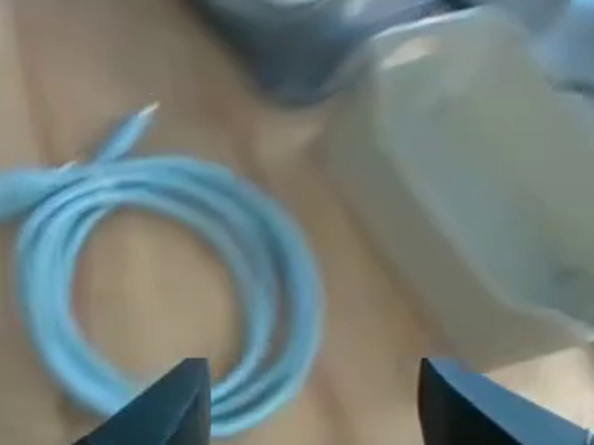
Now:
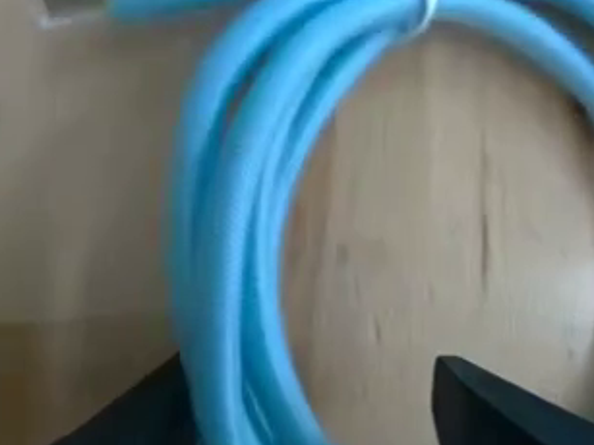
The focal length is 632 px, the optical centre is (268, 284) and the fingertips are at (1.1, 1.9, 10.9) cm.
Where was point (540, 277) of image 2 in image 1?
[191, 301]
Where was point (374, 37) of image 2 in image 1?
[94, 212]
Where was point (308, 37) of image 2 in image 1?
[63, 214]
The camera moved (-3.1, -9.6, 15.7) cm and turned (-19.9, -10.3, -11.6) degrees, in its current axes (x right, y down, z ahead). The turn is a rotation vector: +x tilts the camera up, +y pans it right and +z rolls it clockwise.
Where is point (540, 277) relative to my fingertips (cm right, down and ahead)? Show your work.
In image 1: (191, 301)
Lens distortion: small
With the camera's turn undone = (191, 301) rotated by (19.9, 10.3, 11.6) degrees = (326, 71)
Shift in x = 326 − 540 = -214 px
Pixels from centre = 326 − 268 = 58 px
Depth = (focal length × move right − pixels from centre × move ahead) / shift = (632 × (-3.1) − 58 × 15.7) / (-214) = (-1959.2 − 910.6) / (-214) = -2869.8 / (-214) = 13.4 cm
Right of the camera = (x − centre x) × depth / focal length = (540 − 268) × 13.4 / 632 = 5.8 cm
Down from the camera = (y − centre y) × depth / focal length = (277 − 284) × 13.4 / 632 = -0.1 cm
From the fingertips = (right, down, depth) − fingertips = (5.8, -0.1, 13.4) − (1.1, 1.9, 10.9) = (4.7, -2.0, 2.5) cm
Would closing now pinch that exact spot? no
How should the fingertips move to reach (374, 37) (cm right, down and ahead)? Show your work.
In image 1: (94, 212)
Lens distortion: small
With the camera's turn undone = (94, 212) rotated by (19.9, 10.3, 11.6) degrees = (242, -49)
Shift in x = 242 − 374 = -132 px
Pixels from centre = 242 − 268 = -26 px
Depth = (focal length × move right − pixels from centre × move ahead) / shift = (632 × (-3.1) − (-26) × 15.7) / (-132) = (-1959.2 − (-408.2)) / (-132) = -1551 / (-132) = 11.8 cm
Right of the camera = (x − centre x) × depth / focal length = (374 − 268) × 11.8 / 632 = 2.0 cm
Down from the camera = (y − centre y) × depth / focal length = (37 − 284) × 11.8 / 632 = -4.6 cm
From the fingertips = (right, down, depth) − fingertips = (2.0, -4.6, 11.8) − (1.1, 1.9, 10.9) = (0.9, -6.5, 0.9) cm
Would closing now pinch that exact spot? no
